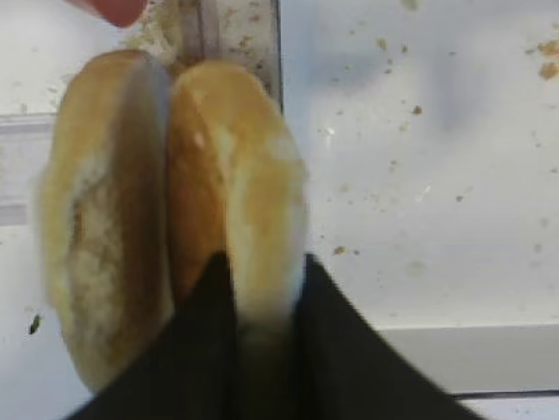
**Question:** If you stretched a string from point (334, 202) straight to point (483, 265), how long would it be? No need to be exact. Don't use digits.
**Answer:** six centimetres

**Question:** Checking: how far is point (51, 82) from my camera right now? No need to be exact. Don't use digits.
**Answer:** twenty centimetres

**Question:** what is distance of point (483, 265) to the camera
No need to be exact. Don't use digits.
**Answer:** twenty-three centimetres

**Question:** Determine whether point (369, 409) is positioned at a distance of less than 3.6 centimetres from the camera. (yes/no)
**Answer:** no

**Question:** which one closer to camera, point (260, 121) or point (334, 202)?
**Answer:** point (260, 121)

